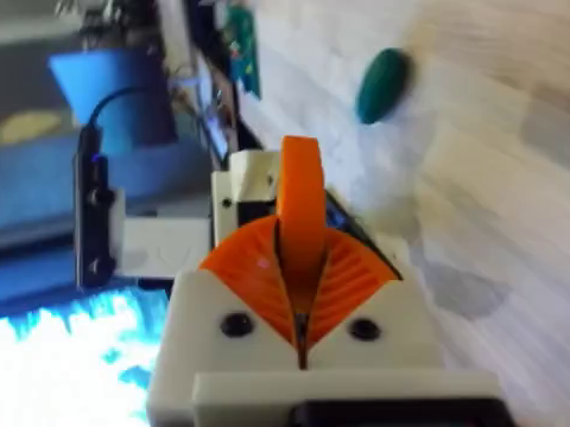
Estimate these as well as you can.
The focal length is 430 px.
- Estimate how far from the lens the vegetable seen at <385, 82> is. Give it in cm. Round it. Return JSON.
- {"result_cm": 38}
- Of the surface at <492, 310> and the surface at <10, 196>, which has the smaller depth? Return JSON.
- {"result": "surface at <492, 310>"}
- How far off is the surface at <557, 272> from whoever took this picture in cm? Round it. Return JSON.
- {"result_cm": 28}
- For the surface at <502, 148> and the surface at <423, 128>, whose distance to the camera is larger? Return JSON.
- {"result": "surface at <423, 128>"}
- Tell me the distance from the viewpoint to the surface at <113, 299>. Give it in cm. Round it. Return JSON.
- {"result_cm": 395}
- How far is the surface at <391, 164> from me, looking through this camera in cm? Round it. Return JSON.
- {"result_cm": 45}
